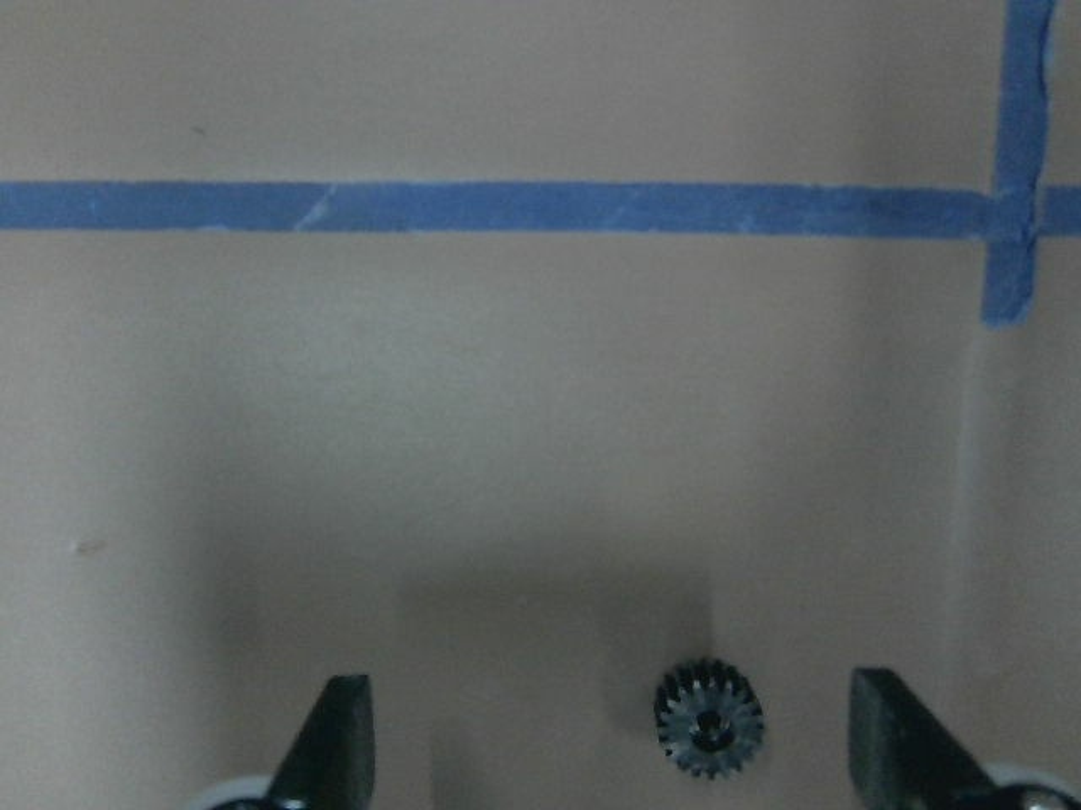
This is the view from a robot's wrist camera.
For a two-finger grasp, how wide is the gear at pixel <706, 709>?

2.2 cm.

Checking: how far is the gear at pixel <706, 709> from my camera right now?

16.4 cm.

